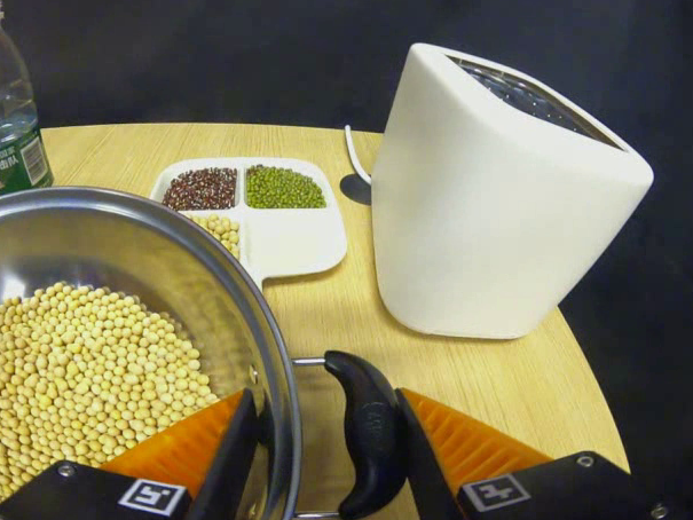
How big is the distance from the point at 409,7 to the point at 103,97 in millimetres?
459

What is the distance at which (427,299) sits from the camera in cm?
20.4

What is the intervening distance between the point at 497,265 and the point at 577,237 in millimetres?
48

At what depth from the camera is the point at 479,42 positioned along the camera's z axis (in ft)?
1.304

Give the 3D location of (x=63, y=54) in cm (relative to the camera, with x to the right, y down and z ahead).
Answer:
(-40.7, -33.4, 32.8)

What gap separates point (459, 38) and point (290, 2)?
0.763ft

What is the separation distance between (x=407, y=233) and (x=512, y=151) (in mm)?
83

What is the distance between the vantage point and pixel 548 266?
180mm

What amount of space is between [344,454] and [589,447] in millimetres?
165

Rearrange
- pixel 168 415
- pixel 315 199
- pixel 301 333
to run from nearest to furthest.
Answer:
1. pixel 168 415
2. pixel 301 333
3. pixel 315 199

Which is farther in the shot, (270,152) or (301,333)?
(270,152)

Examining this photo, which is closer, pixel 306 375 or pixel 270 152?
pixel 306 375

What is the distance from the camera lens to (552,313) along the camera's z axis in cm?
26.8

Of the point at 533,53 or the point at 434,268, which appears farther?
the point at 533,53

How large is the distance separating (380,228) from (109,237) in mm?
182

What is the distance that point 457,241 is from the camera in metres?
0.175

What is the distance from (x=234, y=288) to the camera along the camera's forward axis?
14.8cm

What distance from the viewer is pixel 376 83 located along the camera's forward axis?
0.453 meters

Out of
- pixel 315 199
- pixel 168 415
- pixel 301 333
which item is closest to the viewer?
pixel 168 415

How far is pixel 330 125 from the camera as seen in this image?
50.2 centimetres

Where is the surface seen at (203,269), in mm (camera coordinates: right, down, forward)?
(-65, 6, 158)

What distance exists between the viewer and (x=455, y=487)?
0.076 metres

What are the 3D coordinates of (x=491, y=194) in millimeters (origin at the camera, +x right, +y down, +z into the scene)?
(66, -32, 153)
